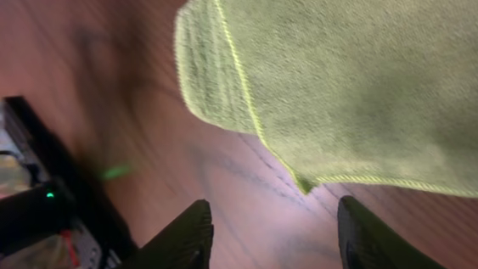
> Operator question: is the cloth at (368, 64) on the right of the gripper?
Yes
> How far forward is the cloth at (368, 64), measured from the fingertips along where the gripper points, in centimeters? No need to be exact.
6 centimeters.
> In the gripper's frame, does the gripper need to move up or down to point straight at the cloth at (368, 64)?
Up.
